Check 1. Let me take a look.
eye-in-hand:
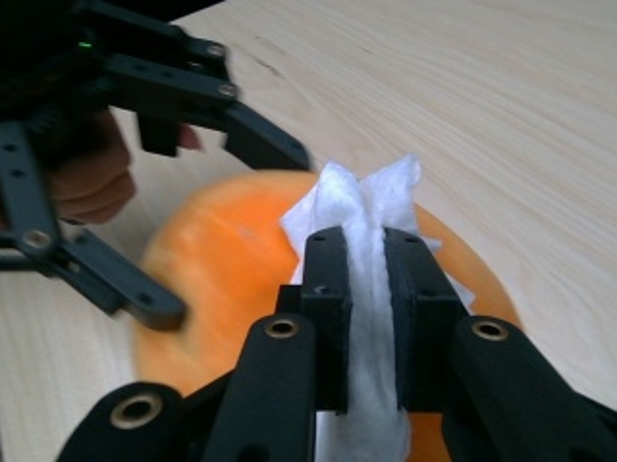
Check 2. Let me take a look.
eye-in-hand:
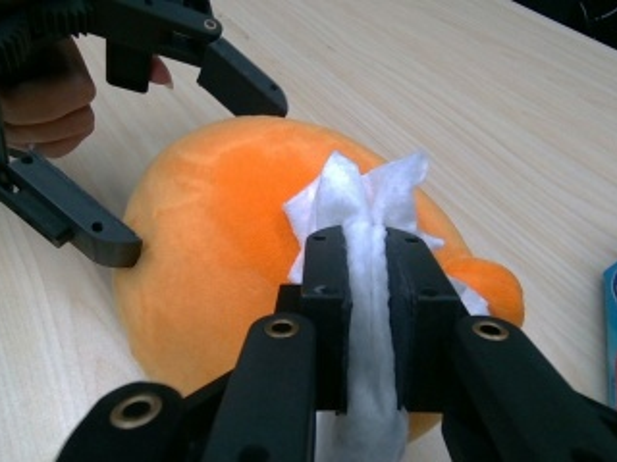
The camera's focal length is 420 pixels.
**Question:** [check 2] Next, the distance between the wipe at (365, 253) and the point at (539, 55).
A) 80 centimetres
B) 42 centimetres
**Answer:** B) 42 centimetres

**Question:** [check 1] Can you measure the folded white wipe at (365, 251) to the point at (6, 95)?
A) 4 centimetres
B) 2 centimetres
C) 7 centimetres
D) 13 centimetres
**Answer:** D) 13 centimetres

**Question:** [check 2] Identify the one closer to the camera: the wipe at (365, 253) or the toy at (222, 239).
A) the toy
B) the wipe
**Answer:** B) the wipe

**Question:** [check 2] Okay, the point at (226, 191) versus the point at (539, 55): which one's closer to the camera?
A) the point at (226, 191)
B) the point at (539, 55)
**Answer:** A) the point at (226, 191)

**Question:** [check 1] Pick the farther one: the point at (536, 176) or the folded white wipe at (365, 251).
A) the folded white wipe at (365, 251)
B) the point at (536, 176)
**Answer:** B) the point at (536, 176)

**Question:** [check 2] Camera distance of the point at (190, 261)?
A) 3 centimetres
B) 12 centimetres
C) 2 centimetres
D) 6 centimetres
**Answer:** B) 12 centimetres

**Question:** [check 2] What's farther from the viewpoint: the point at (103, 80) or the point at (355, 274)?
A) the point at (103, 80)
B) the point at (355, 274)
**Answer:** A) the point at (103, 80)

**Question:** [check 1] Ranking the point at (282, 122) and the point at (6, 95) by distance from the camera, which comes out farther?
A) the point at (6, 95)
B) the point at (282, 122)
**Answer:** B) the point at (282, 122)

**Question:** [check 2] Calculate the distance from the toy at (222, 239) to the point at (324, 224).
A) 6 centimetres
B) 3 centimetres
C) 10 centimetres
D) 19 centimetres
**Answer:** B) 3 centimetres

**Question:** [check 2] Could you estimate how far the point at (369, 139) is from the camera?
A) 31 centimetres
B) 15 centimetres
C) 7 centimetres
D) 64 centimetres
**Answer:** A) 31 centimetres

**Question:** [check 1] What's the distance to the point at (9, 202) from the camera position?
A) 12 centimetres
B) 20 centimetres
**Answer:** A) 12 centimetres

